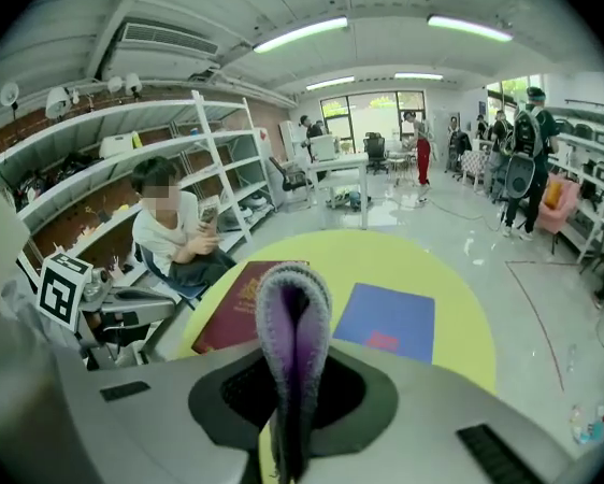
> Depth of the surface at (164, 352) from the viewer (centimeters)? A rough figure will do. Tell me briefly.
Along the camera's viewing axis, the surface at (164, 352) is 100 cm out.
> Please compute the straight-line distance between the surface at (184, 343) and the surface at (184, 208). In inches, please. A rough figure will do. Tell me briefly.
The surface at (184, 343) and the surface at (184, 208) sit about 30 in from each other.
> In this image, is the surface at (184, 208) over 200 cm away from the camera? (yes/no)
no
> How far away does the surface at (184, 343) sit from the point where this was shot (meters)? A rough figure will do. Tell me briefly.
The range from the camera to the surface at (184, 343) is 0.27 m.
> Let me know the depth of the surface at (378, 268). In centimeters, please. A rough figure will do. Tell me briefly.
The surface at (378, 268) is at a depth of 35 cm.
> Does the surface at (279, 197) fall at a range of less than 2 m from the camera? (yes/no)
no
